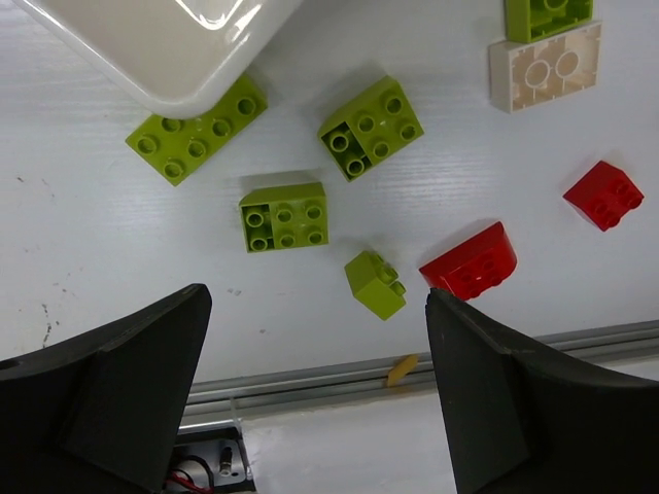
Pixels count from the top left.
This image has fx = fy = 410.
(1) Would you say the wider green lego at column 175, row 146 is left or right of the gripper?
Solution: left
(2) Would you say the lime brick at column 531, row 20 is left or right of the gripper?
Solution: right
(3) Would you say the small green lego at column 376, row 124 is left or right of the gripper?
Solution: right
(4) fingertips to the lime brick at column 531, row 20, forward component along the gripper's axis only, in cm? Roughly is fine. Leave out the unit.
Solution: 13
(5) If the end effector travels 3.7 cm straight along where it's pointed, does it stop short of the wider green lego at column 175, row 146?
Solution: yep
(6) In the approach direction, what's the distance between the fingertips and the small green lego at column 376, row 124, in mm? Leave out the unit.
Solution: 96
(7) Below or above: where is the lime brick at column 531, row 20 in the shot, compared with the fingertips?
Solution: above
